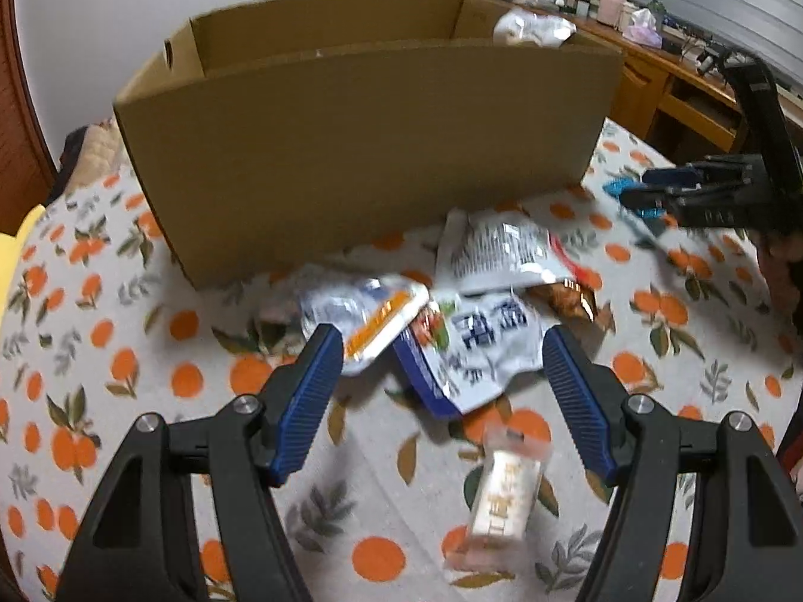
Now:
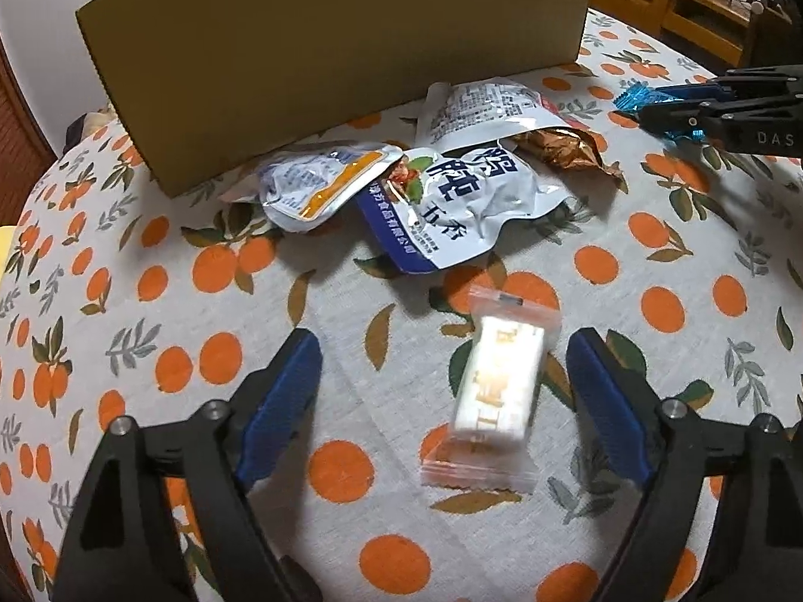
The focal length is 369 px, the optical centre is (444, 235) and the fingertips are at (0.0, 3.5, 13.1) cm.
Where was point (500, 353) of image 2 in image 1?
[507, 480]
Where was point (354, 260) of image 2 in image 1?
[385, 391]
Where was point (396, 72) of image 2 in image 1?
[419, 197]
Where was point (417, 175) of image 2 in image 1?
[443, 322]
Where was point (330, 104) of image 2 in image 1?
[358, 226]
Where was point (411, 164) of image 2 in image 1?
[437, 309]
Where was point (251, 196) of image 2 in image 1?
[287, 316]
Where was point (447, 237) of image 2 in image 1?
[467, 381]
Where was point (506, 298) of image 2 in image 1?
[512, 434]
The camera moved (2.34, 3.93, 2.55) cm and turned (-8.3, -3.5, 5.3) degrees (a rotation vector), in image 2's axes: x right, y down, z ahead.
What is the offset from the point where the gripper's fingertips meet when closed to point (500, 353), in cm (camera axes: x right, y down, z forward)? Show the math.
In image 1: (507, 480)
Lens distortion: too large to triangulate
Depth ≈ 10.0 cm
Right of the camera ≈ 1.6 cm
Down from the camera ≈ 3.4 cm
From the fingertips = (right, down, depth) − fingertips = (1.6, 3.4, 10.0) − (0.0, 3.5, 13.1) = (1.6, -0.1, -3.1) cm
Between the fingers? maybe
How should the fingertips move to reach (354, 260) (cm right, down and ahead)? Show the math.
In image 1: (385, 391)
Lens distortion: too large to triangulate
Depth ≈ 13.9 cm
Right of the camera = (x − centre x) × depth / focal length = (354 − 444) × 13.9 / 369 = -3.4 cm
Down from the camera = (y − centre y) × depth / focal length = (260 − 235) × 13.9 / 369 = 0.9 cm
From the fingertips = (right, down, depth) − fingertips = (-3.4, 0.9, 13.9) − (0.0, 3.5, 13.1) = (-3.4, -2.6, 0.8) cm
Between the fingers? no
